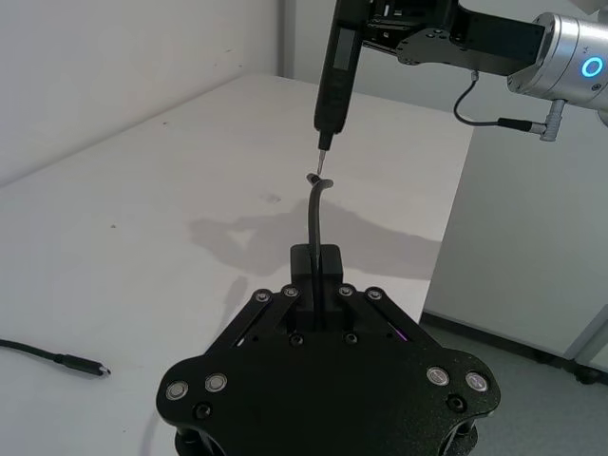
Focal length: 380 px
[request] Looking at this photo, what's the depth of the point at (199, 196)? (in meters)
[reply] 0.491 m.
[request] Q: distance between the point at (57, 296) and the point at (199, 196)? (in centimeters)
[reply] 20.3 cm.
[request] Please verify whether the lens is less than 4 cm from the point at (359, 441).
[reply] No.
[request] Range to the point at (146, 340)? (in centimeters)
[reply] 31.7 cm.
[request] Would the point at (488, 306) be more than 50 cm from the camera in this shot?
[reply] Yes.
